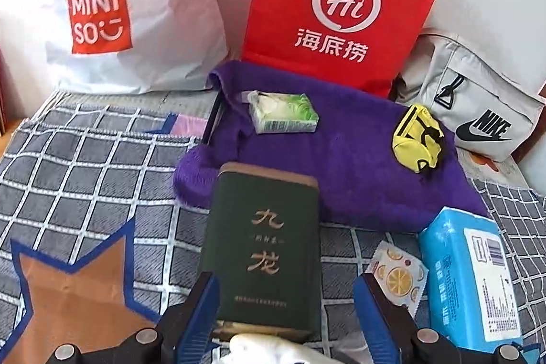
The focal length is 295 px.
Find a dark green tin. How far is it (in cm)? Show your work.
Pixel: (265, 244)
Endpoints: (201, 251), (320, 251)
Apparent span = 320 − 201 = 119 px
True span ≈ 7.7 cm
Depth = focal length × true span ÷ apparent span = 295 × 7.7 ÷ 119 = 19.1 cm
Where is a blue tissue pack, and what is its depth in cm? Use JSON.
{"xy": [471, 278], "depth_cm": 21.9}
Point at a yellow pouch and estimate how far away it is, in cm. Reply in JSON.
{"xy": [417, 141], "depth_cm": 35.4}
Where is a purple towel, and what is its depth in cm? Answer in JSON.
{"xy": [339, 169], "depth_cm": 33.0}
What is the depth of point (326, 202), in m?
0.259
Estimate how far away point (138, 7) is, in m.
0.210
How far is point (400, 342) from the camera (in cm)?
7.2
